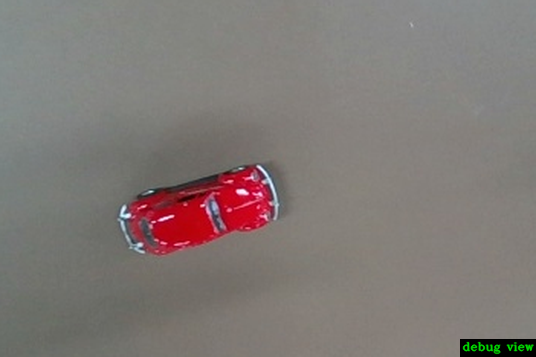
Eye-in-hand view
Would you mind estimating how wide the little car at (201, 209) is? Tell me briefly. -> I'd estimate 0.047 m.
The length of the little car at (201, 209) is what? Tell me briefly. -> 0.120 m end to end.
